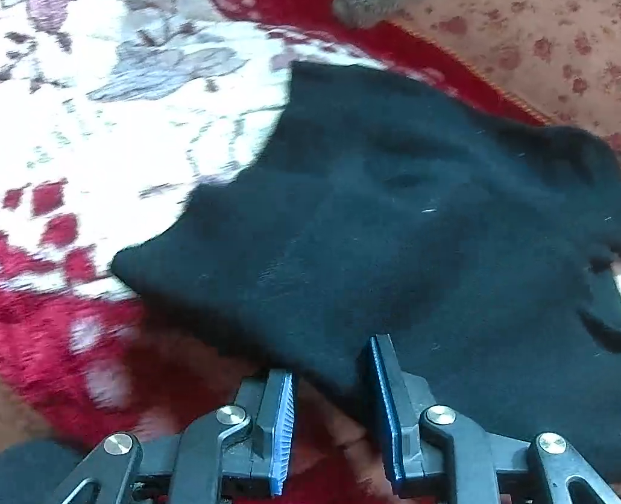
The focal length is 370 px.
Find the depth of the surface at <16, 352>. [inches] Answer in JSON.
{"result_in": 5.4}
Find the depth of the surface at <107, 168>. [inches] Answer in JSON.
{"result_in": 7.5}
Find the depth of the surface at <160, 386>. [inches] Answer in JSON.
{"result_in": 5.3}
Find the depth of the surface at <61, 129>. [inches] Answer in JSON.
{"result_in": 8.3}
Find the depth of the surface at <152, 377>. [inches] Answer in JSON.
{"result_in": 5.4}
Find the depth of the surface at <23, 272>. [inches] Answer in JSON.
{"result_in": 5.9}
